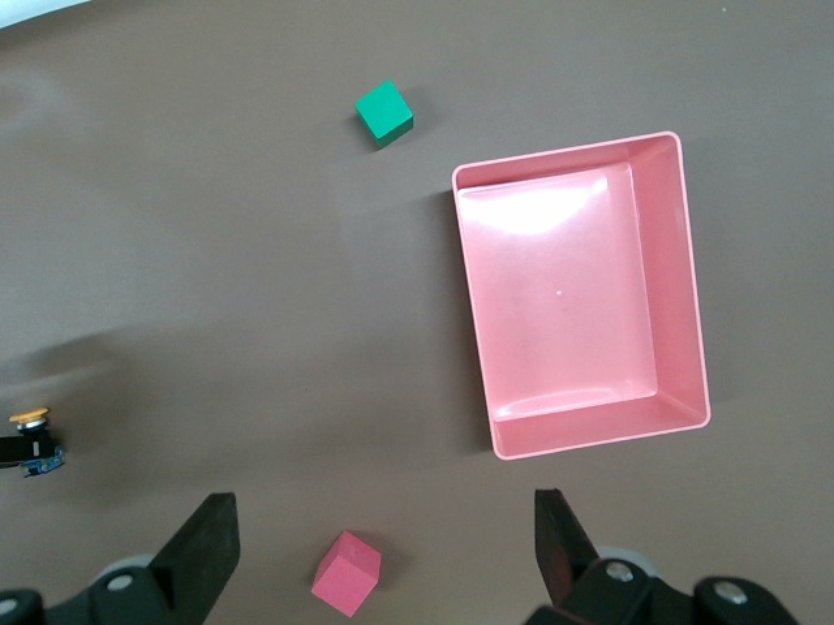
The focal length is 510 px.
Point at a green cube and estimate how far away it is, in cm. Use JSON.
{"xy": [383, 110], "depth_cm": 56.2}
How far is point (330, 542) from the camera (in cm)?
66.8
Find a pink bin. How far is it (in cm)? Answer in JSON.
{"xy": [575, 233], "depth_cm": 62.2}
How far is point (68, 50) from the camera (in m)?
0.593
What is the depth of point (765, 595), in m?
0.094
